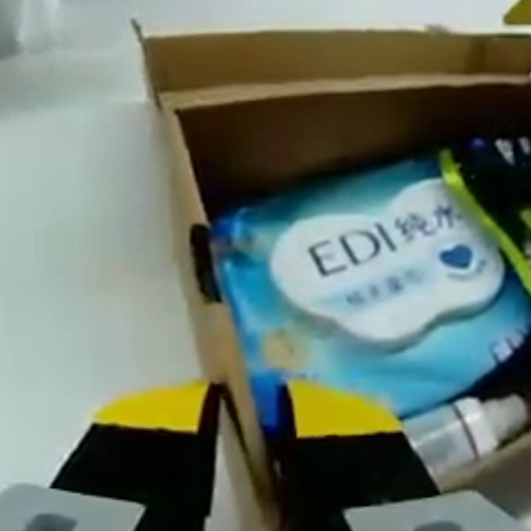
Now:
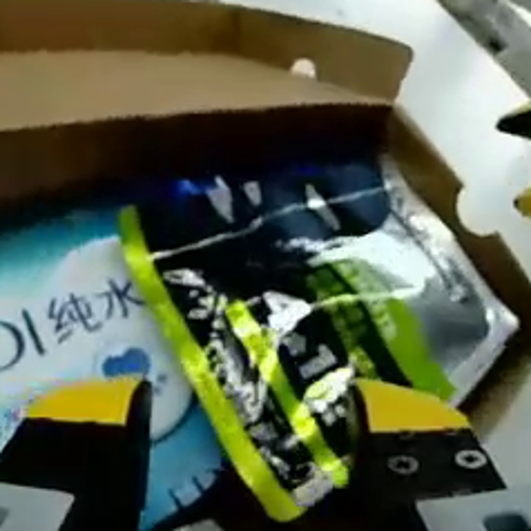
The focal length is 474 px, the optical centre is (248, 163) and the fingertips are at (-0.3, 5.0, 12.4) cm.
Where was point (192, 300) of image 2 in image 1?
[498, 212]
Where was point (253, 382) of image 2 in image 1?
out of view
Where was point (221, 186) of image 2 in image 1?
[504, 141]
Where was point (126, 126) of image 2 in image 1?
[435, 91]
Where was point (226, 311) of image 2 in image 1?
[525, 220]
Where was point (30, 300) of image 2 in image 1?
[379, 216]
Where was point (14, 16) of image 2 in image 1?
[312, 50]
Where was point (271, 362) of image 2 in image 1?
out of view
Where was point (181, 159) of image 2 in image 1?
[468, 127]
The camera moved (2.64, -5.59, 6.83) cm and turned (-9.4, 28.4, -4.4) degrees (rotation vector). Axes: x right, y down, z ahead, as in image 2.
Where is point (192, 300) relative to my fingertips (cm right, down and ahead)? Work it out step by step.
Match in image 1: (498, 212)
Lens distortion: large, but it mostly cancels out here
Corrected for the turn = (498, 212) rotated by (9.4, -28.4, 4.4) degrees = (241, 140)
Shift in y = 140 - 300 = -160 px
Pixels from centre = 140 - 163 = -23 px
Depth = (focal length * move down - pixels from centre * move ahead) / shift = (474 * (-5.59) - (-23) * 6.83) / (-160) = (-2649.66 - (-157.09)) / (-160) = -2492.57 / (-160) = 15.6 cm
Right of the camera: about -1.9 cm
Down from the camera: about 4.7 cm
From the fingertips = (right, down, depth) - fingertips = (-1.9, 4.7, 15.6) - (-0.3, 5.0, 12.4) = (-1.6, -0.3, 3.2) cm
Between the fingers? no
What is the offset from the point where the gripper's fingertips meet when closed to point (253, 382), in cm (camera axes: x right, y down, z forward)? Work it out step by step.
Match in image 1: out of view, so can't triangulate
Depth: about 14.1 cm
Right of the camera: about 0.1 cm
Down from the camera: about 7.0 cm
From the fingertips = (right, down, depth) - fingertips = (0.1, 7.0, 14.1) - (-0.3, 5.0, 12.4) = (0.4, 2.0, 1.7) cm
Between the fingers? no
